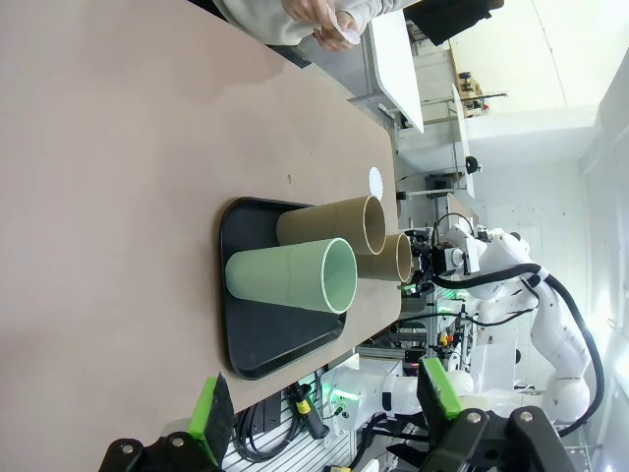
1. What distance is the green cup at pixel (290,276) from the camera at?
0.397 m.
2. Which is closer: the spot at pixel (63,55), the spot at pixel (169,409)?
The spot at pixel (63,55).
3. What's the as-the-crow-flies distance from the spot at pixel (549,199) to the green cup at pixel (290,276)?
5.191 m.
